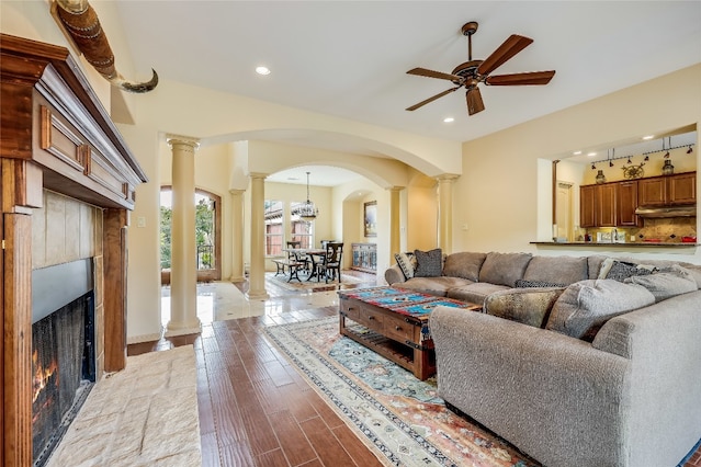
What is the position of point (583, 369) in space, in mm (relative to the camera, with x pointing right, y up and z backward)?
(928, -545, -1213)

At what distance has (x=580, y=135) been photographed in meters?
4.02

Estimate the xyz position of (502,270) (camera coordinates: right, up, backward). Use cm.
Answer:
(205, -49, -409)

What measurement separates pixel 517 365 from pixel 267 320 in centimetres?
316

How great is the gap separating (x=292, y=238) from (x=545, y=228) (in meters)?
7.22

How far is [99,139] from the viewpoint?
4.31 ft

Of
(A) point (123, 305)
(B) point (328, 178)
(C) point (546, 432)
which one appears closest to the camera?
(C) point (546, 432)

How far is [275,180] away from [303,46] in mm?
6766

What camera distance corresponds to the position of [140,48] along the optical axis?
279cm

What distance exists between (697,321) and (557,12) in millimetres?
2296

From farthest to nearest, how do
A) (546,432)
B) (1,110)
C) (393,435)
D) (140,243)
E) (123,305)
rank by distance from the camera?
(140,243), (123,305), (393,435), (546,432), (1,110)

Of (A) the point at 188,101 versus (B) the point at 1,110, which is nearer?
(B) the point at 1,110

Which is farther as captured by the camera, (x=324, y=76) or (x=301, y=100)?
(x=301, y=100)

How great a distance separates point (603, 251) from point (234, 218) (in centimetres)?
723

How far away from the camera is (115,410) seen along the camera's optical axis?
6.19 ft

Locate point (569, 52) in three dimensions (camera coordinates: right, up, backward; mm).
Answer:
(2055, 1702, -2851)

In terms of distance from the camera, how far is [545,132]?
442cm

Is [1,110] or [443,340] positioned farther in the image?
[443,340]

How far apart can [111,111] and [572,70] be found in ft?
15.3

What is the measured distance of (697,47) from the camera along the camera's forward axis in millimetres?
2797

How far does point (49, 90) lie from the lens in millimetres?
874

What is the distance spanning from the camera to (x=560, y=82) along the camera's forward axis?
3.44 metres

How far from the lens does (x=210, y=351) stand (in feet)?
9.59
